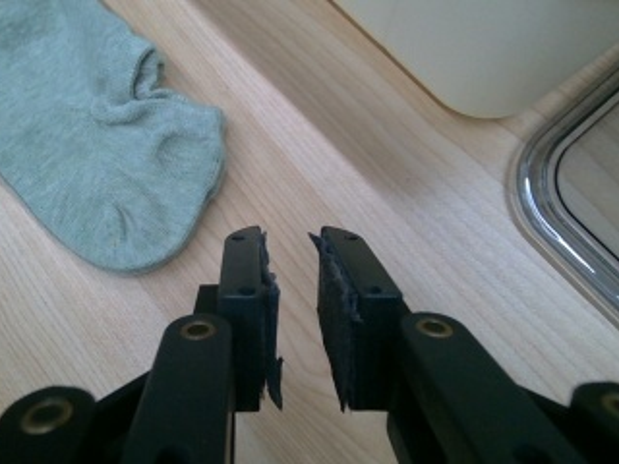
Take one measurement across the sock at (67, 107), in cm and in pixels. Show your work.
True size ~ 8.2 cm
Edges: (0, 175), (138, 37)
Size in pixels = sqrt((138 - 0)**2 + (175 - 37)**2) = 195 px
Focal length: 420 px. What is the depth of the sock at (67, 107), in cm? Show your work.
Distance from the camera = focal length * true size / size in pixels = 420 * 8.2 / 195 = 17.7 cm
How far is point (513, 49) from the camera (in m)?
0.12
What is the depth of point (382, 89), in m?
0.17
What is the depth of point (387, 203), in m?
0.17
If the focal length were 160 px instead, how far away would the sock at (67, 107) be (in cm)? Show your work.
Distance from the camera = focal length * true size / size in pixels = 160 * 8.2 / 195 = 6.7 cm
